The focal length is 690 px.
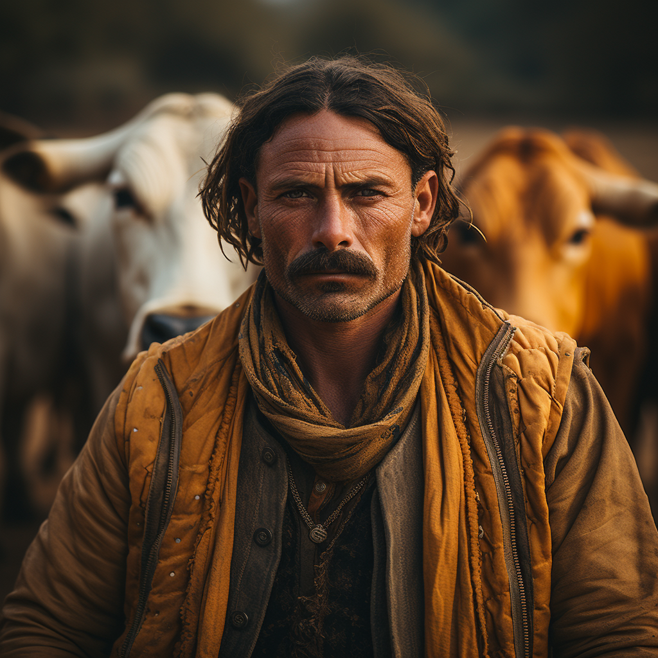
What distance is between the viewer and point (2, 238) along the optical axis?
162 inches

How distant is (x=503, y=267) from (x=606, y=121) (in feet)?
32.3

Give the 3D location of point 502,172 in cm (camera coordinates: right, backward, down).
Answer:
(102, -405, -92)

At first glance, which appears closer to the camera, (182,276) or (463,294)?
(463,294)

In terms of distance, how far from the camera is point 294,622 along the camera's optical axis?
1.62m

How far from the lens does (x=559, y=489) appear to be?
1542mm

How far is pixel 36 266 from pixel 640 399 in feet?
13.1

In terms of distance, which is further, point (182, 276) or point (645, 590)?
point (182, 276)

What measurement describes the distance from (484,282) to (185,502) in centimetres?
263

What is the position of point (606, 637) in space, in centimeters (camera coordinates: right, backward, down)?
(58, -144, 65)

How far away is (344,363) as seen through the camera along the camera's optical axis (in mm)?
1832

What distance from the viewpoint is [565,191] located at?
3.84 metres

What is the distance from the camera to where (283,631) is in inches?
63.9

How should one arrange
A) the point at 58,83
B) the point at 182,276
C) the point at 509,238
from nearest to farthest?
the point at 182,276, the point at 509,238, the point at 58,83

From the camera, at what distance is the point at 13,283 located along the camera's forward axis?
161 inches

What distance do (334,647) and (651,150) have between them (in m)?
11.4

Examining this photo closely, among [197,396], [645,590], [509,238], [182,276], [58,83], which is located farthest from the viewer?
[58,83]

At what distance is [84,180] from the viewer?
3.90 meters

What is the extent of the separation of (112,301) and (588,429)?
299 centimetres

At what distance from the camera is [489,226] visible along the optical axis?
3.86m

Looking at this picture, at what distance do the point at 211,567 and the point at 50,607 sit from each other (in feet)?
1.36

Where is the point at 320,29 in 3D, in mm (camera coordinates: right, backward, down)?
(-167, -13219, -5764)

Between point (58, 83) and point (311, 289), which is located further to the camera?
point (58, 83)
